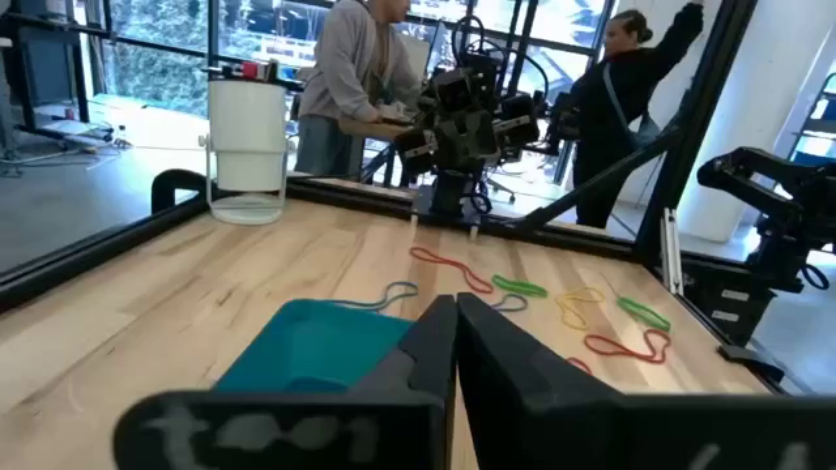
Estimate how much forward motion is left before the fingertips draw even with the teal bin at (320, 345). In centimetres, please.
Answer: Close to 19.5 cm.
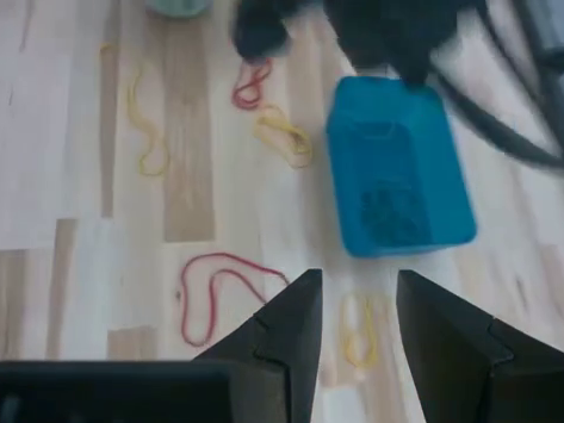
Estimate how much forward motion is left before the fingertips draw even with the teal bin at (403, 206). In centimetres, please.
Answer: Close to 32.4 cm.
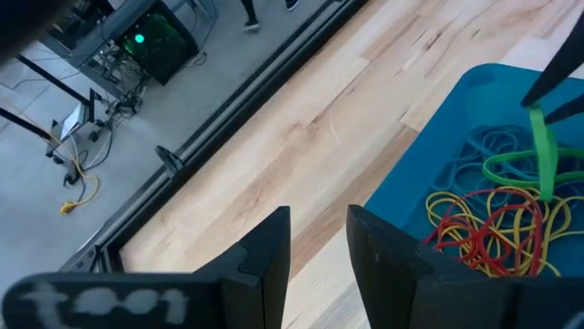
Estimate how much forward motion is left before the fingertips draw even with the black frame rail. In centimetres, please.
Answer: Close to 24.1 cm.
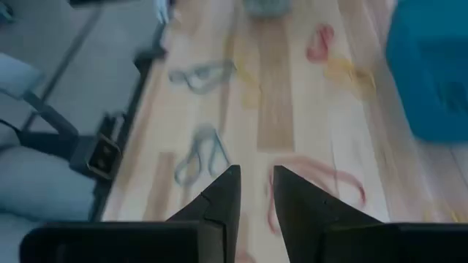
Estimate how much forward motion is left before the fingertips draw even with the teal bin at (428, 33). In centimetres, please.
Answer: Close to 22.8 cm.
